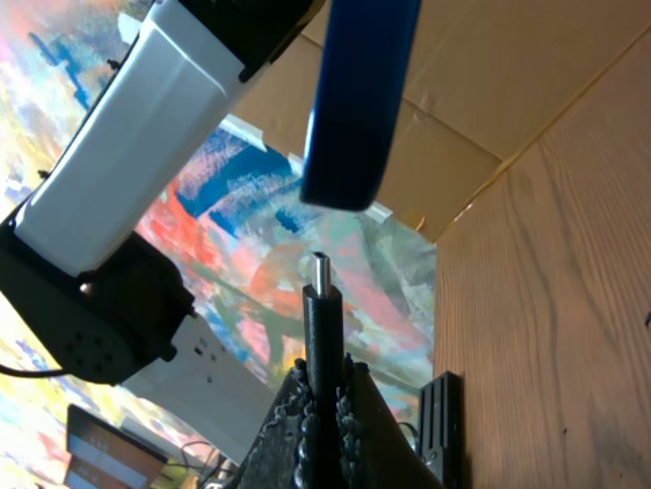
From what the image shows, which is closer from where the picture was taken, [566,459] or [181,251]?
[566,459]

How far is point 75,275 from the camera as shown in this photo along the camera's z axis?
288mm

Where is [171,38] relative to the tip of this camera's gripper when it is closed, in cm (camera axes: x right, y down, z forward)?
(-7.0, -13.2, 11.1)

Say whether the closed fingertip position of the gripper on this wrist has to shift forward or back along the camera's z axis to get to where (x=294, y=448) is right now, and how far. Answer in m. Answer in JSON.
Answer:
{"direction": "back", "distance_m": 0.029}

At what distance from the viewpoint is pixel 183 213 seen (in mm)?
1017

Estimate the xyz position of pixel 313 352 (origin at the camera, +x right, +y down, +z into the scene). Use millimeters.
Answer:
(-2, 21, 85)

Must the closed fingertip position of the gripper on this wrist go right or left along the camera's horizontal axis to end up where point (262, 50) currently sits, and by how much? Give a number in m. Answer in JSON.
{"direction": "left", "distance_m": 0.028}

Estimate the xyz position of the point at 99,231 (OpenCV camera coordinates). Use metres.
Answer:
(-0.143, -0.008, 0.275)

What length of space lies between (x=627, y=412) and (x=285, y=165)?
68.4 cm

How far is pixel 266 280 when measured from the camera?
109.5 cm

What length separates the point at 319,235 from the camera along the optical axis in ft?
3.187

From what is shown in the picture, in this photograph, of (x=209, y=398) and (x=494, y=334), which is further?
(x=494, y=334)

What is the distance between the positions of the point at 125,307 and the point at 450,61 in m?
0.591

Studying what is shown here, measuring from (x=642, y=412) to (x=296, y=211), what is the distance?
70.8 cm

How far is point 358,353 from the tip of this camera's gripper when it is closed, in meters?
1.123

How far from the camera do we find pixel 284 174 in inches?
35.26

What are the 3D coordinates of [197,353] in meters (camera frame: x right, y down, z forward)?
(-0.098, 0.084, 0.336)

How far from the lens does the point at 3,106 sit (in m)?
0.911

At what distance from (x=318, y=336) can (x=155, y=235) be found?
108.0 cm

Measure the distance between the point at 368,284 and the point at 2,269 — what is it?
0.820 metres

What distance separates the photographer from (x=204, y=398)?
335 mm

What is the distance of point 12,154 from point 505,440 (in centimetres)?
113.1

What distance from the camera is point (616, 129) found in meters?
0.542

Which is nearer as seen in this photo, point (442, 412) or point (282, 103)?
point (442, 412)

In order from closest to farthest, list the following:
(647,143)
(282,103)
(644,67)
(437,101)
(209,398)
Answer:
(209,398) < (647,143) < (644,67) < (437,101) < (282,103)

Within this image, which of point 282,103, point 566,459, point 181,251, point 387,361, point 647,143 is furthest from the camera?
point 387,361

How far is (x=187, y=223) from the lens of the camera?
3.388ft
